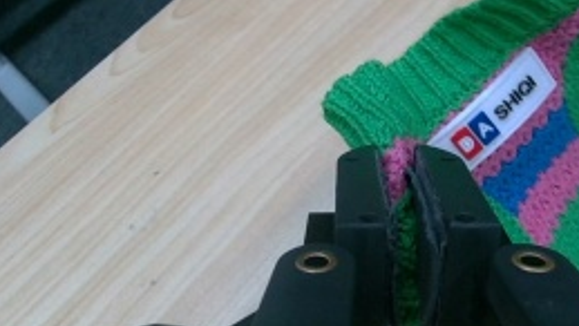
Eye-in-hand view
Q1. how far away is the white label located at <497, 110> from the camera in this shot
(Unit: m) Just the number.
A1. 0.127

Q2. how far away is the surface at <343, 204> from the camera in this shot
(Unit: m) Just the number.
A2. 0.084

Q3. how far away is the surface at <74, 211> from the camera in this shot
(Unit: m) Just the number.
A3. 0.236

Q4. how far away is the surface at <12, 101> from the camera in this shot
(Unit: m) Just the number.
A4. 1.335

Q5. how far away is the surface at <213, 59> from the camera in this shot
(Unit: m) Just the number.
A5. 0.265

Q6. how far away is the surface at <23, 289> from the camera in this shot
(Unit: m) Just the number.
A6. 0.220

